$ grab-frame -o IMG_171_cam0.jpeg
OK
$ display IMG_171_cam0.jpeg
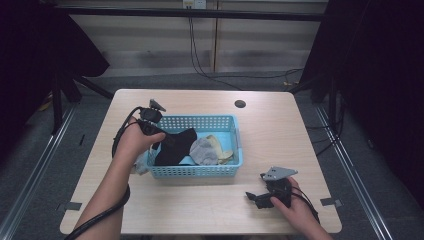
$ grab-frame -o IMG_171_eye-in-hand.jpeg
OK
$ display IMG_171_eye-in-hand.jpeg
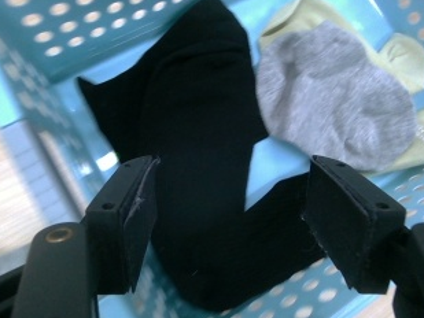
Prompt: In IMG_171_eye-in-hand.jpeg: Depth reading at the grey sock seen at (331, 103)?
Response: Approximately 21.2 cm

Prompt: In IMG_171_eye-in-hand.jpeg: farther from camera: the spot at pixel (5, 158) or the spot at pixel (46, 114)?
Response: The spot at pixel (5, 158)

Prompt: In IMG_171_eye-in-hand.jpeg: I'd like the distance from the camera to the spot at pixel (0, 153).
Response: Approximately 18.9 cm

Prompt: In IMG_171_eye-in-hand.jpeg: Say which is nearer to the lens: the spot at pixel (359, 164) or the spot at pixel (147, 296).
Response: The spot at pixel (147, 296)

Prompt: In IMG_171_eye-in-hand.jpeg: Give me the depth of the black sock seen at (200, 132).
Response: Approximately 20.2 cm

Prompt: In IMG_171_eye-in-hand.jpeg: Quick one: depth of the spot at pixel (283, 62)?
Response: Approximately 21.4 cm

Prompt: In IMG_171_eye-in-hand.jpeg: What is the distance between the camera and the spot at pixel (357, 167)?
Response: Approximately 21.3 cm

